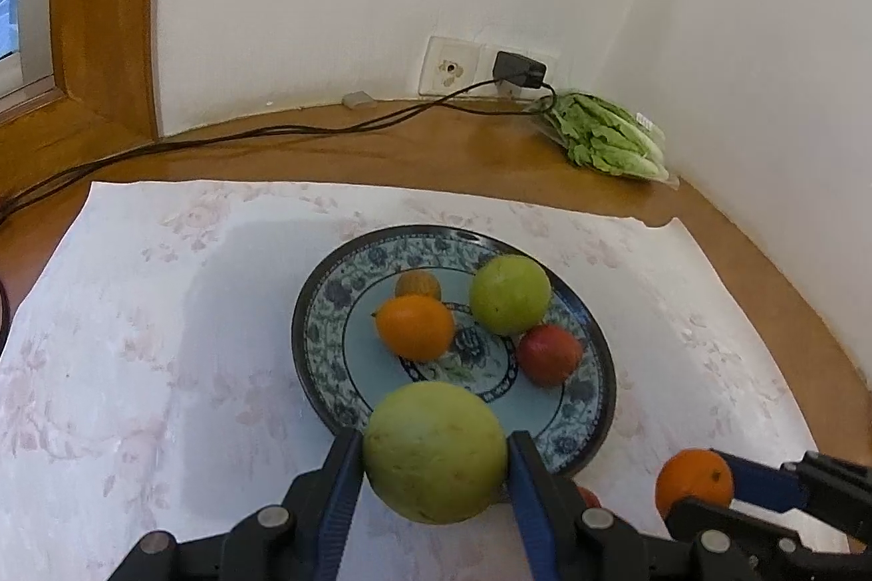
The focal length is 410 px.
Q1. Suppose you skip the big green fruit @ (434, 445) except when it is nearer the camera than the wall socket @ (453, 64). Do you skip the big green fruit @ (434, 445)?
A1. No.

Q2. Suppose the picture is drawn on a screen starting at its bottom row. Which shows up first, the big green fruit @ (434, 445) or the wall socket?
A2. The big green fruit.

Q3. If the only one of the wall socket and the big green fruit @ (434, 445) left unmoved is the one nearest the lens, is the big green fruit @ (434, 445) left unmoved?
A3. Yes.

